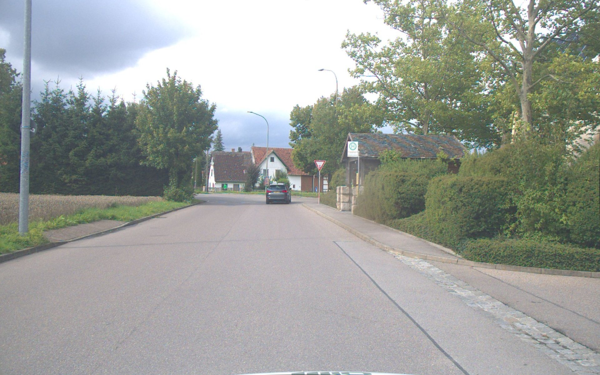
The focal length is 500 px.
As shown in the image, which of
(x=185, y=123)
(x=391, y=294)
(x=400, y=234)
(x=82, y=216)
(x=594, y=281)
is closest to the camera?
(x=391, y=294)

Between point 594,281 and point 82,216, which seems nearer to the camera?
point 594,281

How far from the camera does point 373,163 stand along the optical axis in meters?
23.4

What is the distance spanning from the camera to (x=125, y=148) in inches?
1583

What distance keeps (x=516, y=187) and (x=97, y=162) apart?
35.8 meters

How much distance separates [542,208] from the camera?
9136 millimetres

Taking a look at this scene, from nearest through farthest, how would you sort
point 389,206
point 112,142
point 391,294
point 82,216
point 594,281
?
point 391,294, point 594,281, point 389,206, point 82,216, point 112,142

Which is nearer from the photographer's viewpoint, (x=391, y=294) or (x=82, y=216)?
(x=391, y=294)

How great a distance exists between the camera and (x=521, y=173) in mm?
9602

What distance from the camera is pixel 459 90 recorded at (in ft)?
105

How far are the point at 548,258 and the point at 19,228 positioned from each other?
1261cm

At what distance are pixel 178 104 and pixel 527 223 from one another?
32.5 m

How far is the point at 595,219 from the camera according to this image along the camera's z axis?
8611 mm

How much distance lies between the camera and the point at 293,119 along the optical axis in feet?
179

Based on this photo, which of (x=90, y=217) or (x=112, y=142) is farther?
(x=112, y=142)

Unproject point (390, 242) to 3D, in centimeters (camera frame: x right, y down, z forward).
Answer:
(215, 139, 1275)

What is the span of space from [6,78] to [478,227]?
286 feet

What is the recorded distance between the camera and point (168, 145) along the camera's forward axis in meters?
36.8

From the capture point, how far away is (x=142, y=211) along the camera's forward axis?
2379cm

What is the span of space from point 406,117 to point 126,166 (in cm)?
2266

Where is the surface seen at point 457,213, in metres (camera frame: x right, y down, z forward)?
(3.13, 0.57, 10.39)

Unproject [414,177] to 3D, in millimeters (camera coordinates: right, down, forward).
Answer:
(3299, -191, 15245)

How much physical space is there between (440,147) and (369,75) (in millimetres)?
8649
